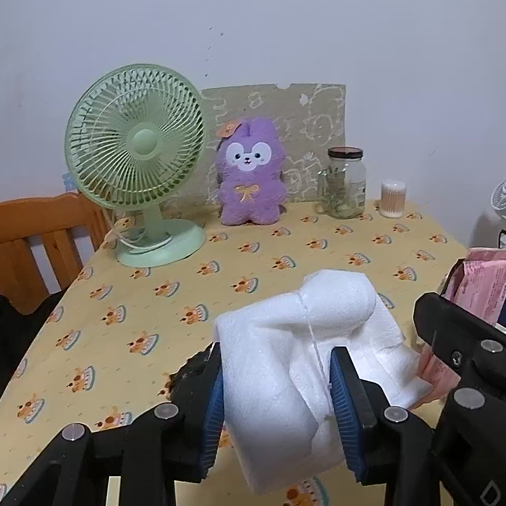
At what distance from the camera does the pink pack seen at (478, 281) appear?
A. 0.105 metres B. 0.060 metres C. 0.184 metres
A. 0.105 metres
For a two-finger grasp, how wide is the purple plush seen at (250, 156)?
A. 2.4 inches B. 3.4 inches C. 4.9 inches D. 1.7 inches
C. 4.9 inches
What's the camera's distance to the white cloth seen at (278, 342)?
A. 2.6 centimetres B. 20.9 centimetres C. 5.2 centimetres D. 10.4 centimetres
D. 10.4 centimetres
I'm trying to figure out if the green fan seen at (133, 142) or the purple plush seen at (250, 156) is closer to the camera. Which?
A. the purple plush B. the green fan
B. the green fan
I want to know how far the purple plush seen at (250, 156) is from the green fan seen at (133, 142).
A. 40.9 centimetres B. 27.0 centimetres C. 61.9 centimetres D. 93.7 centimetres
B. 27.0 centimetres
